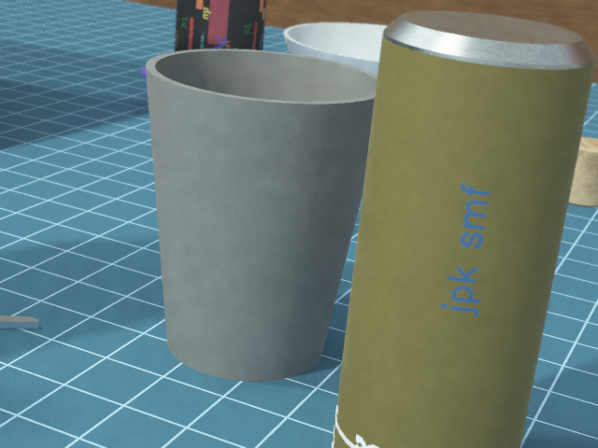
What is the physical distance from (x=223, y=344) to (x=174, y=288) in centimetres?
2.5

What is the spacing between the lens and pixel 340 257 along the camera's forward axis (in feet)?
1.145

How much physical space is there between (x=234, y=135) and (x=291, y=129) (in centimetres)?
1.7

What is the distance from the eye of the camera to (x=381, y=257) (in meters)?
0.262

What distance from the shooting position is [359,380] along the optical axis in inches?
10.88

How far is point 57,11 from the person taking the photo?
1.012 metres

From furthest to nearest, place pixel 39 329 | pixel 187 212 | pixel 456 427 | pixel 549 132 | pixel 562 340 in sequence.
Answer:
pixel 562 340
pixel 39 329
pixel 187 212
pixel 456 427
pixel 549 132

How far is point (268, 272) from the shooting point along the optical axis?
33.2 cm

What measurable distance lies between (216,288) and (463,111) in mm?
126

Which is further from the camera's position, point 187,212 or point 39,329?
point 39,329

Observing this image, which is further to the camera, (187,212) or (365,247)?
(187,212)

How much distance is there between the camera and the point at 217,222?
32.6 cm

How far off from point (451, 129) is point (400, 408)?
7.5 centimetres

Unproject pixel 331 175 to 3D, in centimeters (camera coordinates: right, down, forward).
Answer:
(1.0, -1.5, 32.4)

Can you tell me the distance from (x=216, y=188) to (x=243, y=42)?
0.471 metres

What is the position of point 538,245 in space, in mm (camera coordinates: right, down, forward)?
(59, 5, 255)

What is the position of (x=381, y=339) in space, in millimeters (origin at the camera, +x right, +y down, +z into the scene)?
(21, 30, 267)

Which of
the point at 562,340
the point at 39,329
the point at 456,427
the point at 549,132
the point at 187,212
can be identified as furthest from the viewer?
the point at 562,340

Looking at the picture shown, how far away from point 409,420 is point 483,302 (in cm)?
3.8

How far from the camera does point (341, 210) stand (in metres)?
0.335

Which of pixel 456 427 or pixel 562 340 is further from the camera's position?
pixel 562 340

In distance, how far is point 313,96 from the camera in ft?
1.239

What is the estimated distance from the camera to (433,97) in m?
0.242
